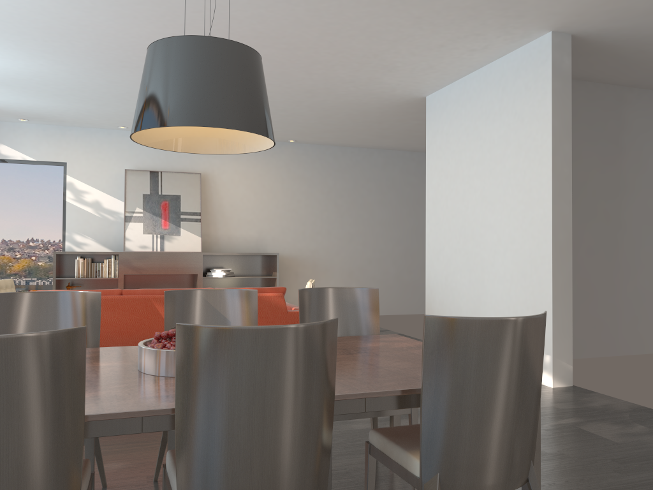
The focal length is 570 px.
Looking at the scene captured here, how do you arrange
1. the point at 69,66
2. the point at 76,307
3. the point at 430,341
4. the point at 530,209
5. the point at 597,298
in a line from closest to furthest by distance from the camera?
the point at 430,341 → the point at 76,307 → the point at 530,209 → the point at 69,66 → the point at 597,298

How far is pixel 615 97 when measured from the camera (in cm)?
659

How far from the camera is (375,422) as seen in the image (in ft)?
10.5

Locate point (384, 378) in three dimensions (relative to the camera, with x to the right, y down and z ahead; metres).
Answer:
(0.21, 0.50, 2.03)

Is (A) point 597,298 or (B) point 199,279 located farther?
(B) point 199,279

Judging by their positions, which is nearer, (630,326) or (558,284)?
(558,284)

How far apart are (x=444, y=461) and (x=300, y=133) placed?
8.02m

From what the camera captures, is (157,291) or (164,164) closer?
(157,291)

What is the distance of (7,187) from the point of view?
8.74m

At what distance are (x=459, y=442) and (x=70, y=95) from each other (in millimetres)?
6990

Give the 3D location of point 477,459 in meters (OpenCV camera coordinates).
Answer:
(0.48, 0.69, 1.79)

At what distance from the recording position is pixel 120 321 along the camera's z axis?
4640 mm

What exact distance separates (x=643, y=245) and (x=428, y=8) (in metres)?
4.09

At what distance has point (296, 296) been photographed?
33.3 feet

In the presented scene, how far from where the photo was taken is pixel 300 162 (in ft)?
33.5

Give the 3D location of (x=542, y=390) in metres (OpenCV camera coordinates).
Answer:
(1.86, 1.29, 4.85)

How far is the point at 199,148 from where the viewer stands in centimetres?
253

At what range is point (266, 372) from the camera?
1.51m

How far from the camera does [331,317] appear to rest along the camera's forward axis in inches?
127

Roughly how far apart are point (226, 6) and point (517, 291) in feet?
12.0

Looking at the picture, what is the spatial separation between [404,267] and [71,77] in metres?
6.68

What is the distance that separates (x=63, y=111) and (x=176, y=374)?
7582mm

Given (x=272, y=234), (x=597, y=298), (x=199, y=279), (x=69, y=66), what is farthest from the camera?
(x=272, y=234)
